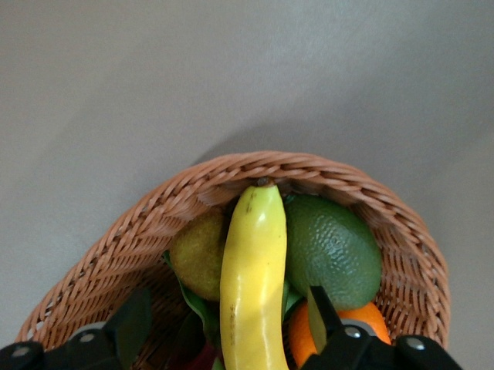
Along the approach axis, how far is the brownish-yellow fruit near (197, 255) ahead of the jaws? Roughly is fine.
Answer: 4cm
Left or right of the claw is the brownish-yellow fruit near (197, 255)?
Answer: left
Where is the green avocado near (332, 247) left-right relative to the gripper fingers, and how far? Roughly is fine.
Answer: 6cm to the right
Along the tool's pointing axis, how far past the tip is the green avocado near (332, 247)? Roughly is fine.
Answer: 2cm
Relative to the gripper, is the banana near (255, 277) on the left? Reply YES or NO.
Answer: NO
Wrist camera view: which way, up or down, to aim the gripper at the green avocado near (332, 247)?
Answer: up
